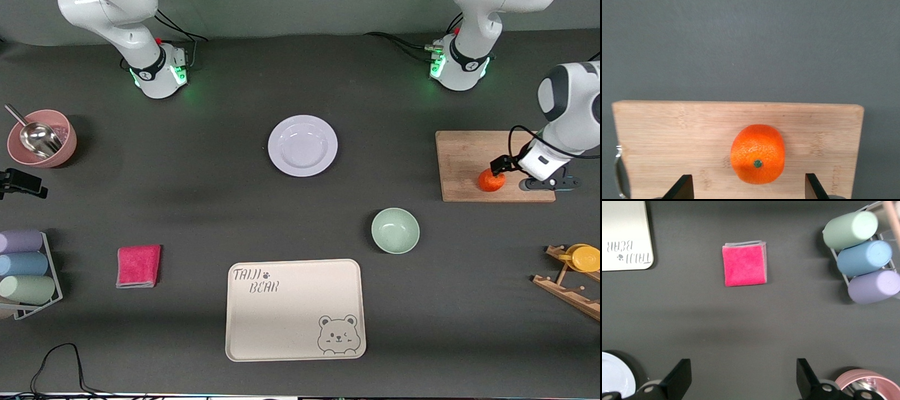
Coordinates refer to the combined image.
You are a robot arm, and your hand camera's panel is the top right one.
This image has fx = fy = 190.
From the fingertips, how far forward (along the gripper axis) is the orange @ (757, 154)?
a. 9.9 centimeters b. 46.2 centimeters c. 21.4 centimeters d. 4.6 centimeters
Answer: d.
